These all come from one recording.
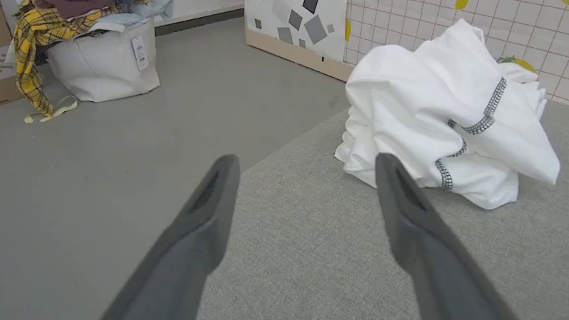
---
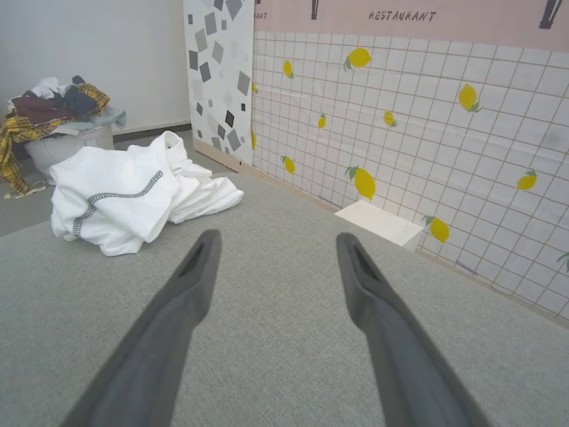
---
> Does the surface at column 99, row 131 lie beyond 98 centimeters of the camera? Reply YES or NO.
YES.
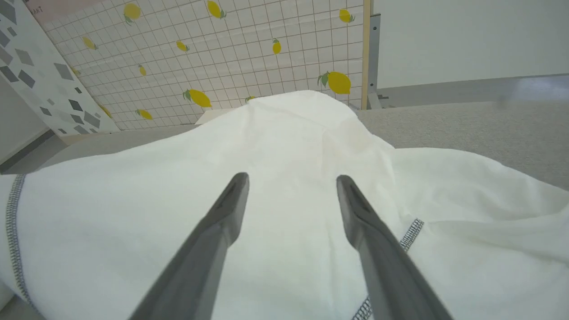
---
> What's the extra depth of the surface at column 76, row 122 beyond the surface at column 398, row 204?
About 103 centimeters.
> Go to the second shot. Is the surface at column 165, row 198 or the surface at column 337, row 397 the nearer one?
The surface at column 337, row 397.
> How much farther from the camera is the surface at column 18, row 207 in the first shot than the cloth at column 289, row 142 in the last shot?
57 centimeters.
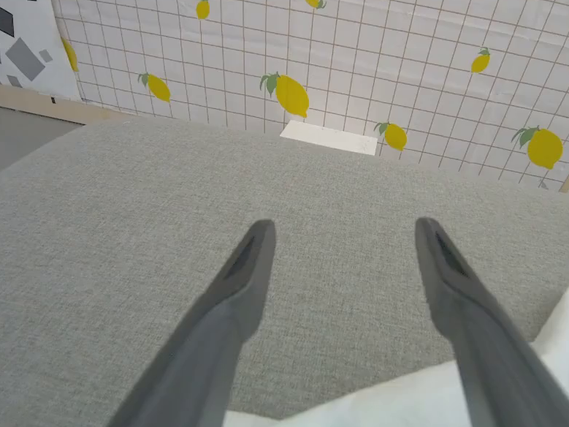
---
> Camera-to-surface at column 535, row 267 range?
About 23 centimeters.
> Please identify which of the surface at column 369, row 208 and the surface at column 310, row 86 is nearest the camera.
The surface at column 369, row 208.
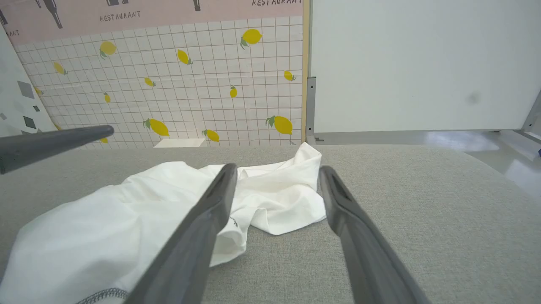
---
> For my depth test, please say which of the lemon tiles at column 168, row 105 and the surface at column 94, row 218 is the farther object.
The lemon tiles at column 168, row 105.
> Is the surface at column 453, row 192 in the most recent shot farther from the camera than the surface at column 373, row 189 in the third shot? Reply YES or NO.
YES.
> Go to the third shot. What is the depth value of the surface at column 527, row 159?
About 22 centimeters.
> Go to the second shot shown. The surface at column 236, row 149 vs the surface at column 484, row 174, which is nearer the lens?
The surface at column 484, row 174.
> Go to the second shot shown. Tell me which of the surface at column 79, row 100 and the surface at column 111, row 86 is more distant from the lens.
The surface at column 111, row 86.
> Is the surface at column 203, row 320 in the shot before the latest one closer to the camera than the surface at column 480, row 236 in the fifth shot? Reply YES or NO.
YES.
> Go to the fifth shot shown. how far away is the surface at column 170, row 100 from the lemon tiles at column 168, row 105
About 3 centimeters.
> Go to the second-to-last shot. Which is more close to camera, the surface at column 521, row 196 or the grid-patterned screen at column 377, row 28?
The surface at column 521, row 196.
